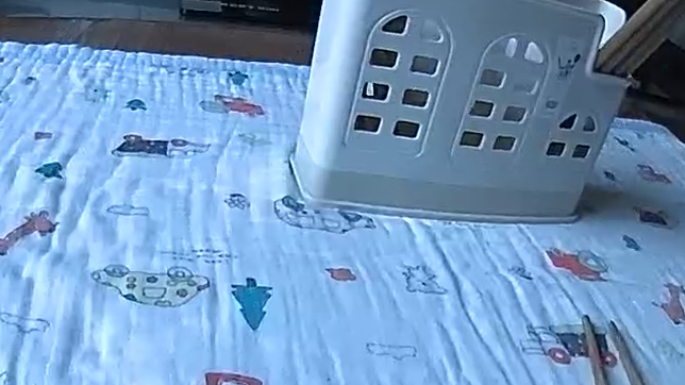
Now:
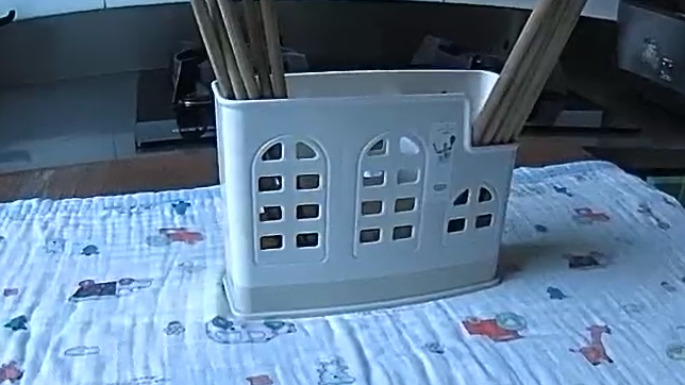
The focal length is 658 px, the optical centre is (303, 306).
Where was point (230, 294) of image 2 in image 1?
[301, 174]
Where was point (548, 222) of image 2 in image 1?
[615, 171]
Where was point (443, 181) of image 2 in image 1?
[556, 99]
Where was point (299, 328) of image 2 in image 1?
[378, 224]
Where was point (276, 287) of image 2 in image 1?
[360, 175]
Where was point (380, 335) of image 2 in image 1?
[464, 249]
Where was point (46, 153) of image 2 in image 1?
[77, 9]
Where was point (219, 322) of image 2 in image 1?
[289, 203]
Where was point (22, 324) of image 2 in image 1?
[57, 172]
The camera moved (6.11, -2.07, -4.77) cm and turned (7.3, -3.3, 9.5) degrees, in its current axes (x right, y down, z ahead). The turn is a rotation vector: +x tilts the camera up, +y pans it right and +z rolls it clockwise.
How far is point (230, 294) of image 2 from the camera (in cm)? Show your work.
Match in image 1: (301, 174)
Lens distortion: small
Corrected for the turn = (301, 174) rotated by (-7.3, 3.3, -9.5) degrees = (324, 258)
Shift in x = 324 − 230 = 94 px
Pixels from centre = 324 − 303 = 21 px
Depth = (focal length × move right − pixels from centre × move ahead) ÷ shift = (658 × 6.11 − 21 × (-4.77)) ÷ 94 = (4020.38 − (-100.17)) ÷ 94 = 4120.55 ÷ 94 = 43.8 cm
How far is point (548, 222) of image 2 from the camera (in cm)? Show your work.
Match in image 1: (615, 171)
Lens distortion: too large to triangulate
Depth by eye ≈ 55.5 cm
